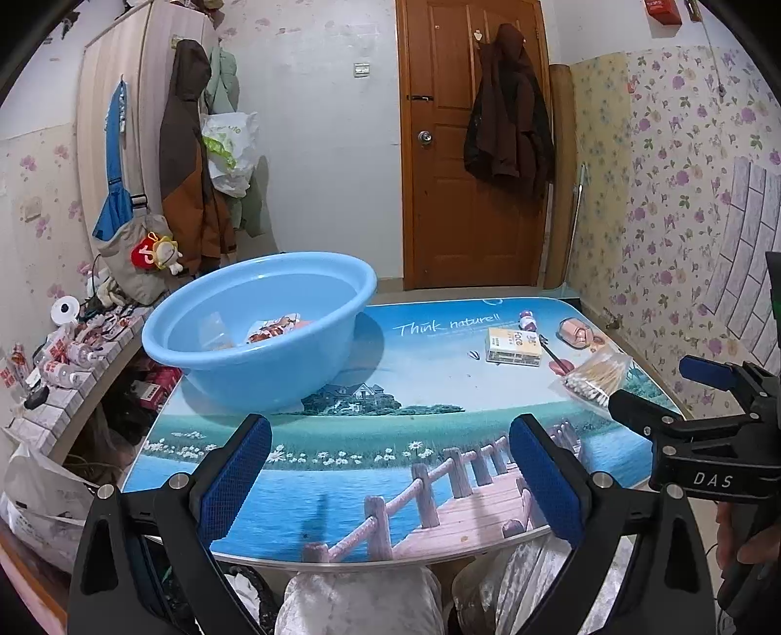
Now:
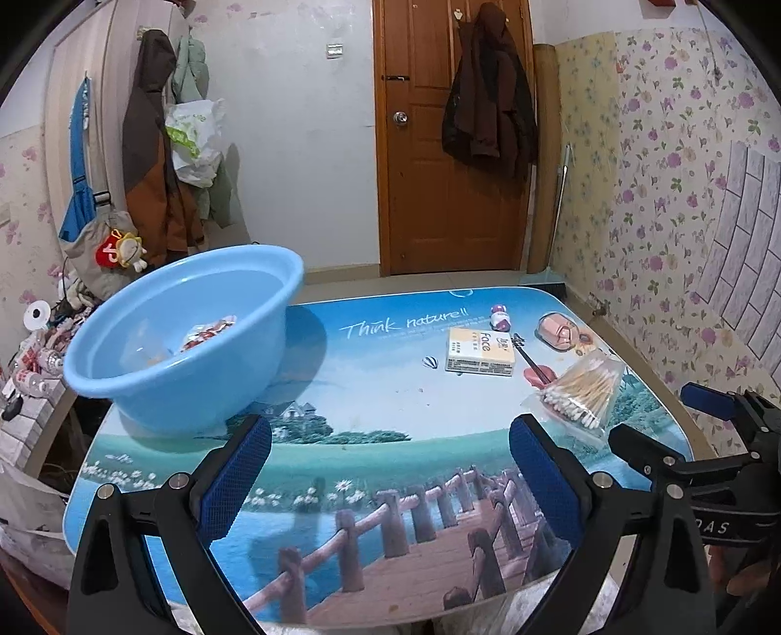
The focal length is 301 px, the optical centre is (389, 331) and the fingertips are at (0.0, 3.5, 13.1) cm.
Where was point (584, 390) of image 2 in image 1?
[598, 376]
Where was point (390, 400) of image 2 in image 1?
[444, 382]
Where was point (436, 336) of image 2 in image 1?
[476, 335]
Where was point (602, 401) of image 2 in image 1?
[613, 385]
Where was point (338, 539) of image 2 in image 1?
[415, 486]
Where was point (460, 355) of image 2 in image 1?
[499, 348]
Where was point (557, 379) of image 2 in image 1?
[575, 369]
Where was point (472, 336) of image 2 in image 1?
[507, 334]
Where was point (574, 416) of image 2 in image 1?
[590, 396]
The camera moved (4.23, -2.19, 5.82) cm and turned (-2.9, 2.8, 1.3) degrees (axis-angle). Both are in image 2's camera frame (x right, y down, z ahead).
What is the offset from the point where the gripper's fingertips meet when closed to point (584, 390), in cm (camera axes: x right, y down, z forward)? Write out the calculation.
Same point in image 1: (598, 376)
Lens distortion: noticeable, but triangulation still works here
With the camera's turn undone = (598, 376) rotated by (2.9, -2.8, -1.3) degrees = (577, 355)
Parallax in y = 355 - 390 = -35 px
Pixels from centre = 355 - 331 = 24 px
Depth = (focal length * move down - pixels from centre * move ahead) / parallax = (301 * (-2.19) - 24 * 5.82) / (-35) = (-659.19 - 139.68) / (-35) = -798.87 / (-35) = 22.8 cm
Right of the camera ≈ 17.7 cm
Down from the camera ≈ 5.3 cm
Offset = (right, down, depth) - fingertips = (17.7, 5.3, 22.8) - (0.0, 3.5, 13.1) = (17.7, 1.8, 9.7) cm
Between the fingers? no
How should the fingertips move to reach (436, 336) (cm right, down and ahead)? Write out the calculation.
Same point in image 1: (476, 335)
Lens distortion: too large to triangulate
Depth by eye ≈ 32.4 cm
Right of the camera = (x - centre x) * depth / focal length = (436 - 389) * 32.4 / 301 = 5.1 cm
Down from the camera = (y - centre y) * depth / focal length = (336 - 331) * 32.4 / 301 = 0.5 cm
Offset = (right, down, depth) - fingertips = (5.1, 0.5, 32.4) - (0.0, 3.5, 13.1) = (5.1, -3.0, 19.3) cm
Between the fingers? no
